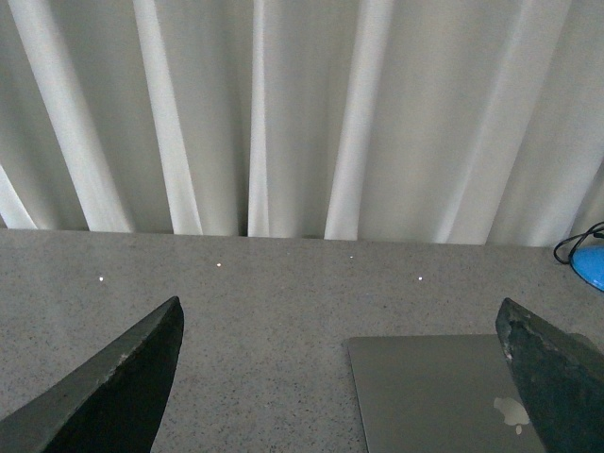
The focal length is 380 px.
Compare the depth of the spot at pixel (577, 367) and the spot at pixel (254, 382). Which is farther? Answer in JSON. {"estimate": "spot at pixel (254, 382)"}
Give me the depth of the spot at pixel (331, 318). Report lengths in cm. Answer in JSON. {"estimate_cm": 49.3}
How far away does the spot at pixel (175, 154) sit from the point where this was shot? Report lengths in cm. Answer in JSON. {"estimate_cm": 54.1}
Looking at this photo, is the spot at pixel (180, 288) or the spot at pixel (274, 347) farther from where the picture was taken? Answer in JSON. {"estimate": "spot at pixel (180, 288)"}
